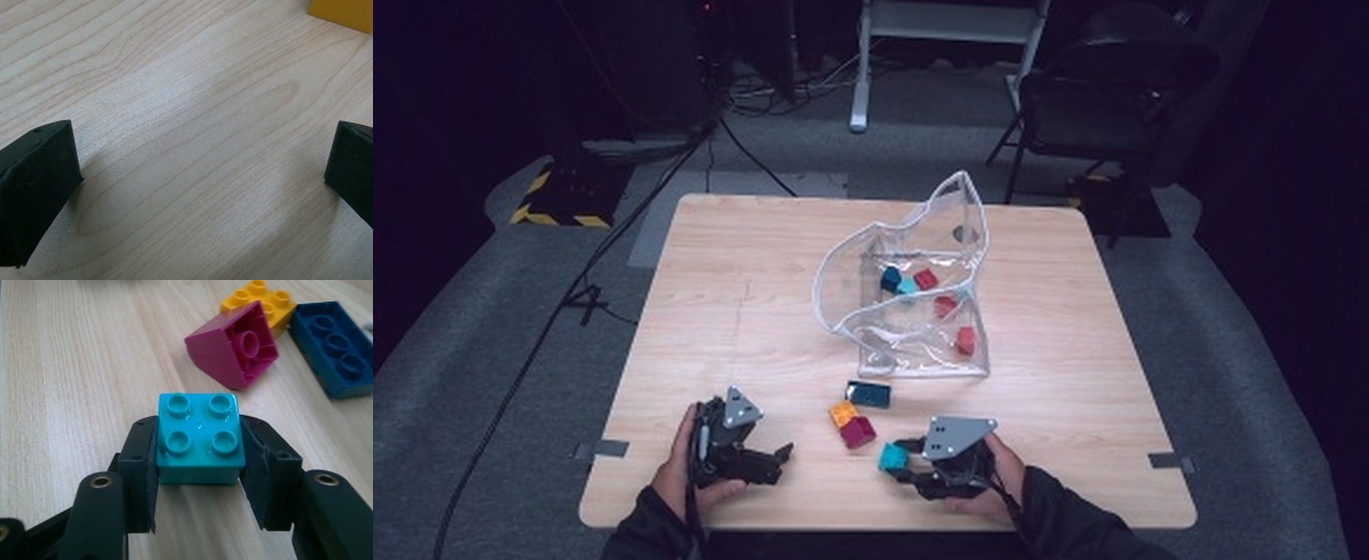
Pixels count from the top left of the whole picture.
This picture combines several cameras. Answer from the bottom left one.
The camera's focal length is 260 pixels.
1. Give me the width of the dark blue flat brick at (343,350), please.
35 millimetres
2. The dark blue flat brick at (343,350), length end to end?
65 millimetres
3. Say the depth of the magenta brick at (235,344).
126 millimetres
